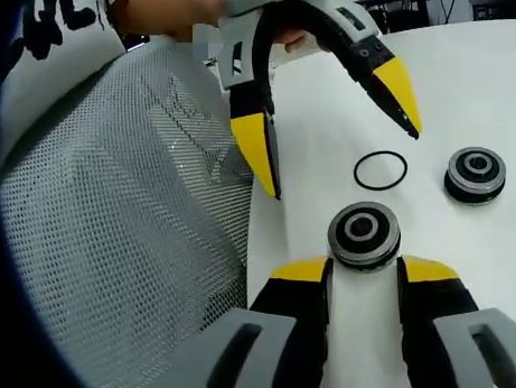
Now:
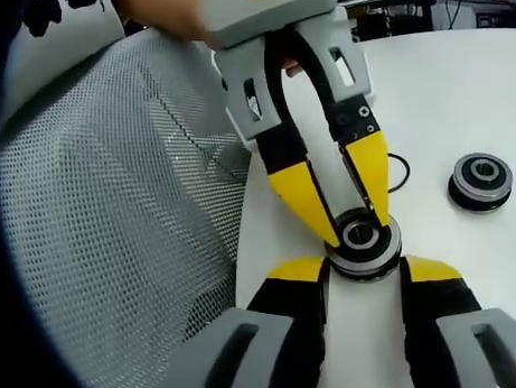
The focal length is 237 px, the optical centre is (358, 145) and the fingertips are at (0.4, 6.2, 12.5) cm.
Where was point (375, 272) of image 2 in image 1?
[376, 261]
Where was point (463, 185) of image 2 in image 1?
[458, 179]
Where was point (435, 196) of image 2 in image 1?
[432, 190]
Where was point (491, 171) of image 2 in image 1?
[485, 164]
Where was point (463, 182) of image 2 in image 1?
[458, 176]
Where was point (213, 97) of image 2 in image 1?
[215, 103]
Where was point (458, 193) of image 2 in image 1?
[453, 186]
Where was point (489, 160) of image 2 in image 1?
[482, 154]
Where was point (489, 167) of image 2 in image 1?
[482, 161]
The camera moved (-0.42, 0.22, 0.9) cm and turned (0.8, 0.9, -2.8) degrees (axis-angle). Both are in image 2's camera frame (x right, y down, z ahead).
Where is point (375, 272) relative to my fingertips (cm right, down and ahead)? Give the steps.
In image 1: (376, 261)
Lens distortion: too large to triangulate
Depth by eye: about 10.6 cm
Right of the camera: about 0.9 cm
Down from the camera: about 6.3 cm
From the fingertips = (right, down, depth) - fingertips = (0.9, 6.3, 10.6) - (0.4, 6.2, 12.5) = (0.5, 0.1, -1.9) cm
Between the fingers? yes
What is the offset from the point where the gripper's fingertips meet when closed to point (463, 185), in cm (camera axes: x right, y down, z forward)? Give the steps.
In image 1: (458, 179)
Lens distortion: too large to triangulate
Depth by eye: about 13.3 cm
Right of the camera: about 6.5 cm
Down from the camera: about 2.4 cm
From the fingertips = (right, down, depth) - fingertips = (6.5, 2.4, 13.3) - (0.4, 6.2, 12.5) = (6.1, -3.8, 0.8) cm
Between the fingers? no
